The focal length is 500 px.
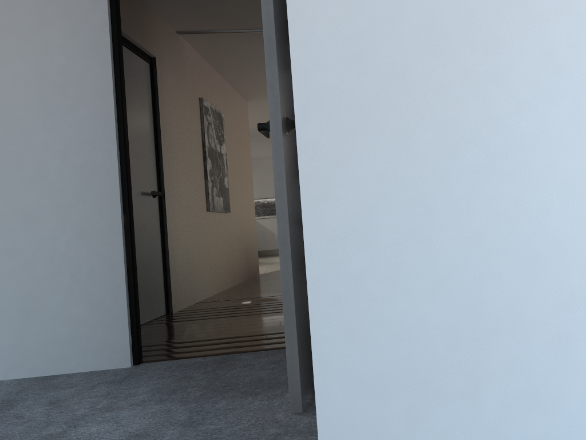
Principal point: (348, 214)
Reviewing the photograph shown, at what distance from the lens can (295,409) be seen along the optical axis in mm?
1643

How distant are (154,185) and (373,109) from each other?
337cm

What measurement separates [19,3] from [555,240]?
8.71 feet

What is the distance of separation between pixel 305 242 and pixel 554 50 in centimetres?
65

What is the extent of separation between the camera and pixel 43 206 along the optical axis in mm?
2398

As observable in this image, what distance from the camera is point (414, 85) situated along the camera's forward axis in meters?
1.06

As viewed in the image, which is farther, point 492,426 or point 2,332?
point 2,332

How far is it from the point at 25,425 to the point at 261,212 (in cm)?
1171

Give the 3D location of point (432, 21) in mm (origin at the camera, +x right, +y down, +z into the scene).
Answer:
(178, -406, 1057)

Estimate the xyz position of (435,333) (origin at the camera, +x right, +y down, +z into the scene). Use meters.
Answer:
(0.18, 0.24, 1.04)

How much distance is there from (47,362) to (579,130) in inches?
97.7

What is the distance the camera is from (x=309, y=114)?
1.06m

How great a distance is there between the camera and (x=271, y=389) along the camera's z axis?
1922 millimetres

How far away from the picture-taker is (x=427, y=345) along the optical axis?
3.42 feet

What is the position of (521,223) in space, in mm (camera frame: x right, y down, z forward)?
(357, 17, 1041)

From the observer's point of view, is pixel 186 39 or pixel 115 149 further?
pixel 186 39

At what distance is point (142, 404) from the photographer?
185 centimetres

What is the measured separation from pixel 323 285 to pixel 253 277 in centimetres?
598

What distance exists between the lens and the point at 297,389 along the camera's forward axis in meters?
1.64

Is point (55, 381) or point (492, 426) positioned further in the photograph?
point (55, 381)

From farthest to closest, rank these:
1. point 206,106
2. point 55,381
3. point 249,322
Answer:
point 206,106, point 249,322, point 55,381

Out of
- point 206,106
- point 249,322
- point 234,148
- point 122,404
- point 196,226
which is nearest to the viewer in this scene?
point 122,404

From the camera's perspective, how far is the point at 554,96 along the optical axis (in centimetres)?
104
